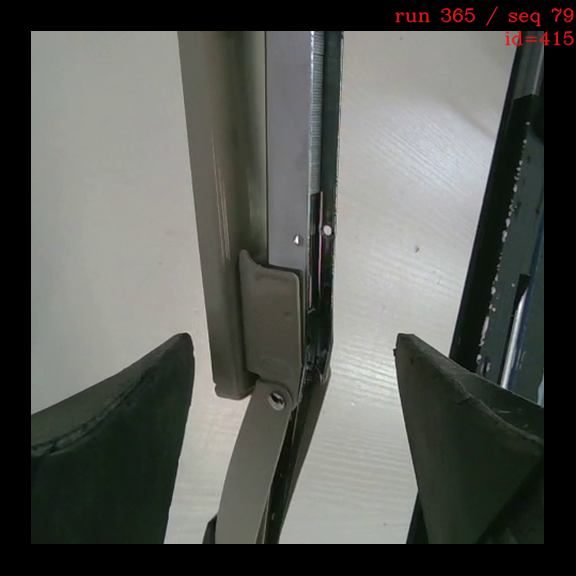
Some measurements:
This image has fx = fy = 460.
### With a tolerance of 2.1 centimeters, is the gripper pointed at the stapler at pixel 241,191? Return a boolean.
False

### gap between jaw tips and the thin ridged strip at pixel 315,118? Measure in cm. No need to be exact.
7

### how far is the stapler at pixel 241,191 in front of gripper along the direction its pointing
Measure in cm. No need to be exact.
2

